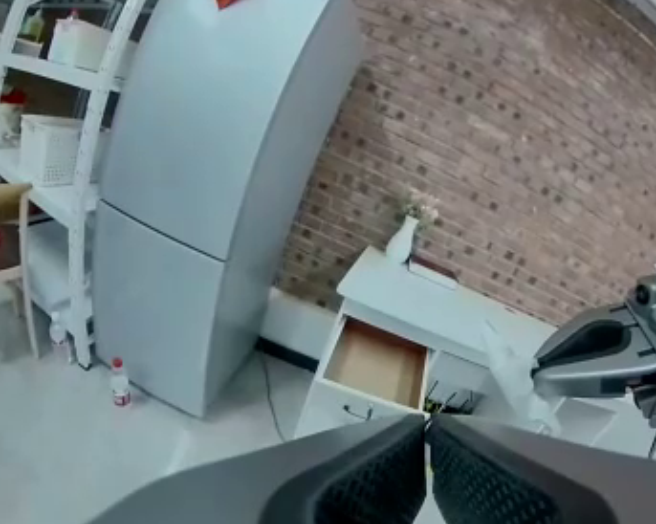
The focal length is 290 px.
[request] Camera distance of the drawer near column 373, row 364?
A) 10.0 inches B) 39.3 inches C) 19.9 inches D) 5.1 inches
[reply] B)
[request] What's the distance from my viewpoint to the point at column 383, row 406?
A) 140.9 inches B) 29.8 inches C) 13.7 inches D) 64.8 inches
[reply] B)
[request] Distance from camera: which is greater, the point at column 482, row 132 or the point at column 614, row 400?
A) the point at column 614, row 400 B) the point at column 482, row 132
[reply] B)
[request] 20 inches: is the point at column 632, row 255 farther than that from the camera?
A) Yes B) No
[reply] A)
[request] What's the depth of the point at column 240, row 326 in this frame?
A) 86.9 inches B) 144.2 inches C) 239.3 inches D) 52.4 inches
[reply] D)
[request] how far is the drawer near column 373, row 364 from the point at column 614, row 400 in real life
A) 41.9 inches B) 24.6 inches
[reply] A)
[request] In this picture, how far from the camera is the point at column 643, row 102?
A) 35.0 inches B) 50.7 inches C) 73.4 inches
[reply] A)
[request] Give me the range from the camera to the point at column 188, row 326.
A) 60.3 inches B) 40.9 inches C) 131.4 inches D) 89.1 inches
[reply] B)
